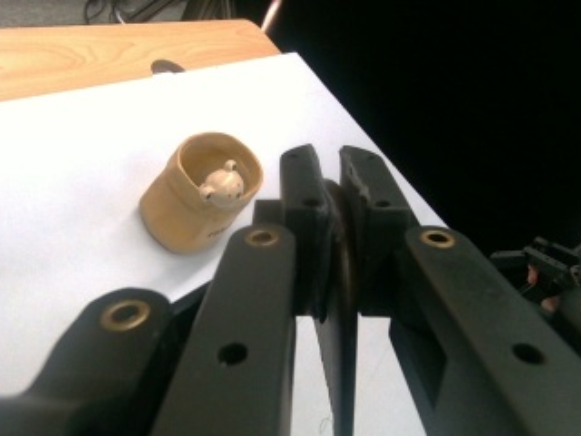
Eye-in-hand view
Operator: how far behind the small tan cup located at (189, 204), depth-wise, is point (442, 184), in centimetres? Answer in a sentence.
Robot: Seen from the camera, point (442, 184) lies further off than the small tan cup located at (189, 204) by about 96 cm.
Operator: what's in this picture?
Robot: A wrist-camera view past black gripper fingers, with a tan cup that has a small animal face inside it sitting on a white surface.
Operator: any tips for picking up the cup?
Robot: Grip it gently around the outside and avoid hitting the little figure inside.
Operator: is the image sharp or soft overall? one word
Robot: Soft
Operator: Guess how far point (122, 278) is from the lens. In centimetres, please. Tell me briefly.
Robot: The distance between the lens and point (122, 278) is 30 cm.
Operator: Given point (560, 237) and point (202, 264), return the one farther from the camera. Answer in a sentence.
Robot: Of point (560, 237) and point (202, 264), the one sitting further away is point (560, 237).
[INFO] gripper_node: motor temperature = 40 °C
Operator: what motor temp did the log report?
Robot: 40 °C
